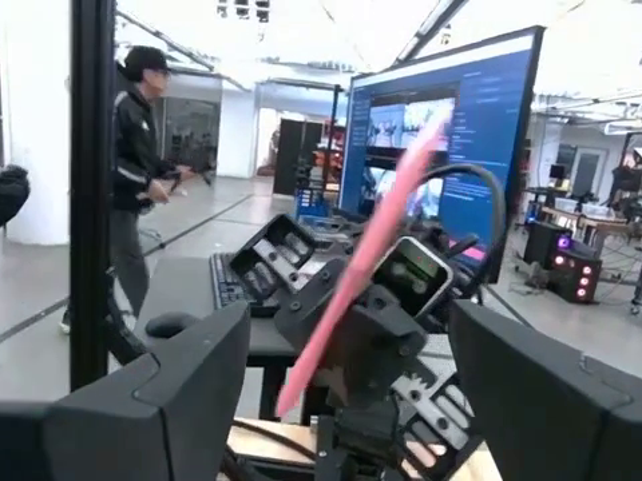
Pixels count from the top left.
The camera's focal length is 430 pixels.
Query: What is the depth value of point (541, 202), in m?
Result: 5.394 metres.
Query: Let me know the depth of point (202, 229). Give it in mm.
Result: 4563 millimetres.
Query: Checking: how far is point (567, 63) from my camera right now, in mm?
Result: 4883 millimetres.
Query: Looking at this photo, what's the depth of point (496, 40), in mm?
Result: 743 millimetres.
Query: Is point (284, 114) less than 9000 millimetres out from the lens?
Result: Yep.
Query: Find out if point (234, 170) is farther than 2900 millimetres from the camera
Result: Yep.
